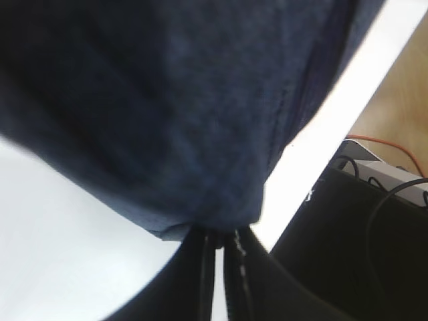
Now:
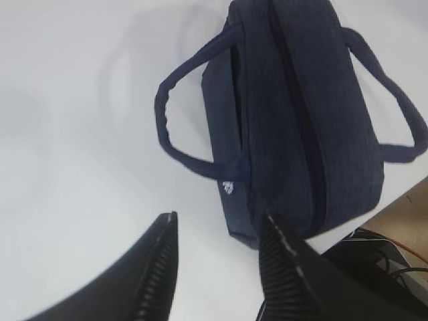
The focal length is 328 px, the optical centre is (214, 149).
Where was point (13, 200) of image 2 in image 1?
out of view
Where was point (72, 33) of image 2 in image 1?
out of view
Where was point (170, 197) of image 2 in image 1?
out of view
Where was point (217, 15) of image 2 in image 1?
out of view
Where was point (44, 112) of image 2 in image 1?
out of view
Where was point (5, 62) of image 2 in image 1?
out of view
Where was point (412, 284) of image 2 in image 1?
[389, 182]
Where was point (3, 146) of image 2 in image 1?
out of view
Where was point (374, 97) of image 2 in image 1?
out of view
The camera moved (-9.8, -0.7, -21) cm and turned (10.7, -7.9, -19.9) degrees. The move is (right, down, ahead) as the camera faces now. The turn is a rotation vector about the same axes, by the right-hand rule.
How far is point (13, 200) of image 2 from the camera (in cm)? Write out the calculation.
Match in image 1: out of view, so can't triangulate
Depth: about 43.4 cm
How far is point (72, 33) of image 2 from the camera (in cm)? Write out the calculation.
Match in image 1: out of view, so can't triangulate
Depth: about 48.1 cm
